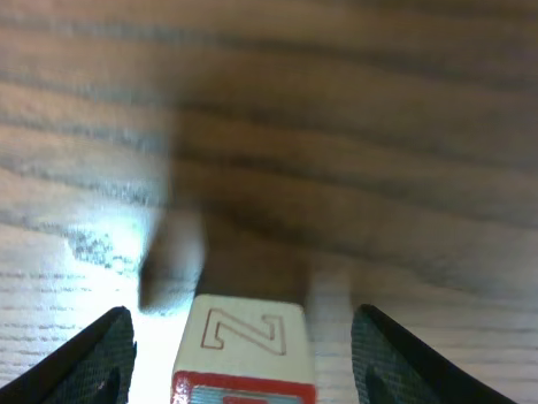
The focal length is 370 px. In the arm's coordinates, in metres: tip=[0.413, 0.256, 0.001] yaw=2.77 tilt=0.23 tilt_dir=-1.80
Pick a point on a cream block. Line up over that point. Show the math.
Cream block: at (244, 349)
Going straight down, the gripper lands at: (237, 334)
Offset right in the picture ≈ 0.002 m
Offset up in the picture ≈ 0.005 m (measured parallel to the ground, though from here the point appears below the landing spot)
Picture right, in the arm's axes = (cos(yaw), sin(yaw)) = (cos(2.77), sin(2.77)) = (-0.932, 0.363)
Picture up, in the arm's axes = (-sin(yaw), cos(yaw)) = (-0.363, -0.932)
Move = offset right × picture right + offset up × picture up = 0.002 × (-0.932, 0.363) + 0.005 × (-0.363, -0.932) = (-0.004, -0.004) m
Goal = tip + move = (0.413, 0.256) + (-0.004, -0.004) = (0.409, 0.252) m
Length of the move = √((-0.004)² + (-0.004)²) = 0.006 m
Lined up before the move (within 0.02 m)? 0.006 < 0.02, so yes
